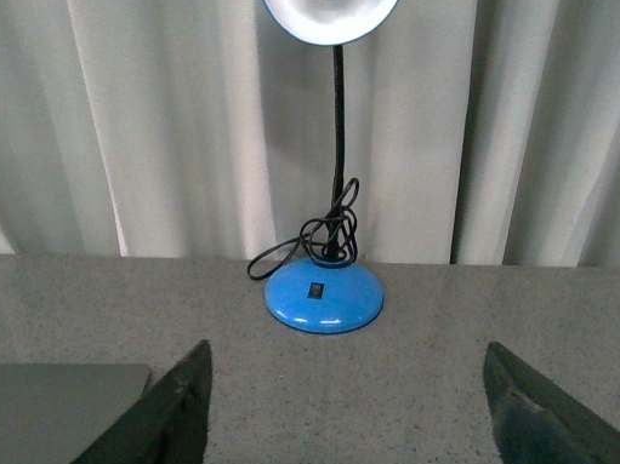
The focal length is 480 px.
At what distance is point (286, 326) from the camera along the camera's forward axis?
528mm

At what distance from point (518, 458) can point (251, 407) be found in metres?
0.370

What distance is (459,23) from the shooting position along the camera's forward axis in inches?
19.49

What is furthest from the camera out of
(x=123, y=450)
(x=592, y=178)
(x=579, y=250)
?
(x=579, y=250)

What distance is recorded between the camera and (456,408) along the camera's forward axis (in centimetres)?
42.9

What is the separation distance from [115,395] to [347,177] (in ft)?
1.159

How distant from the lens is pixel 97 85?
529 mm

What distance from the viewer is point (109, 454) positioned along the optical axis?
66mm

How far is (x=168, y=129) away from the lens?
0.578m

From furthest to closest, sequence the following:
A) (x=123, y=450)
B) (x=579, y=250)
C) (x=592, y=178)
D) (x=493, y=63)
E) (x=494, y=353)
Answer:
(x=579, y=250), (x=592, y=178), (x=493, y=63), (x=494, y=353), (x=123, y=450)

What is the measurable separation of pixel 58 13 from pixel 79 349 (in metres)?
0.366

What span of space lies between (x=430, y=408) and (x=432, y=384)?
0.031 metres

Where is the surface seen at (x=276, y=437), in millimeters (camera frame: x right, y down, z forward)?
(-28, 173, 398)

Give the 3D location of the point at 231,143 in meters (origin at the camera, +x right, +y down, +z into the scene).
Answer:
(-0.096, -0.107, 0.586)

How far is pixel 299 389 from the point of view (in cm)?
44.7

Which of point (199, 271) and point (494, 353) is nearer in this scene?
point (494, 353)

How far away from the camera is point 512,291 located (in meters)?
0.598

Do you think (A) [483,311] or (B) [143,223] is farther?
(B) [143,223]

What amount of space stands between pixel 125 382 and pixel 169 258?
0.236 metres

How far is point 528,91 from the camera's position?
52.9 centimetres

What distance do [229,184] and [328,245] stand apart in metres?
0.158

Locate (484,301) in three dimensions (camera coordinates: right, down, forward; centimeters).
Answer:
(20.8, 8.3, 57.8)

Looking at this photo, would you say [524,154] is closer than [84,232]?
Yes
